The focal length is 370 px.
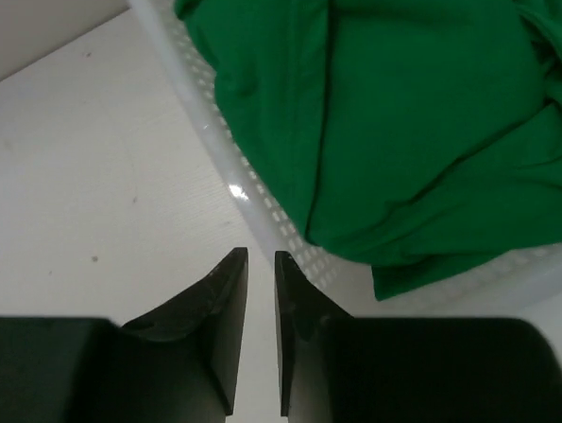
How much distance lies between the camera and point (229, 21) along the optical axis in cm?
21.4

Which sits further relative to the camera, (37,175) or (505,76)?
(37,175)

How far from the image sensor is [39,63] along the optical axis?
1.247 feet

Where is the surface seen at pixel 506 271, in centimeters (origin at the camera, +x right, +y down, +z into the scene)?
(13.1, 3.5, 21.5)

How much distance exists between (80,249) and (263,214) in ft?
0.773

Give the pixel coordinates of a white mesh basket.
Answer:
(256, 199)

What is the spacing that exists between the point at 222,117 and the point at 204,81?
29 millimetres

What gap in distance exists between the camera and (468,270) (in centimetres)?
22.8

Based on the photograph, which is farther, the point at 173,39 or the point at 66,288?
the point at 66,288

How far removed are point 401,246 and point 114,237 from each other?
0.272 metres

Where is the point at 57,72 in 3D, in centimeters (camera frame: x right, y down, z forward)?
(-23.1, -14.3, 37.6)

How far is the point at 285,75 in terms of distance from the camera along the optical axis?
204mm

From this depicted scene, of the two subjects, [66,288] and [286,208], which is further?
[66,288]

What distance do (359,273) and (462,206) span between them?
0.114 m

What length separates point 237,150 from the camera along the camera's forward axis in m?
0.238

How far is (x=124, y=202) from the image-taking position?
0.359m

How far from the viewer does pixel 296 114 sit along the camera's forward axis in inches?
8.25

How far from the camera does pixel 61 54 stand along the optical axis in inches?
14.76

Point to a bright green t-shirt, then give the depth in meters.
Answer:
(417, 128), 0.200 meters
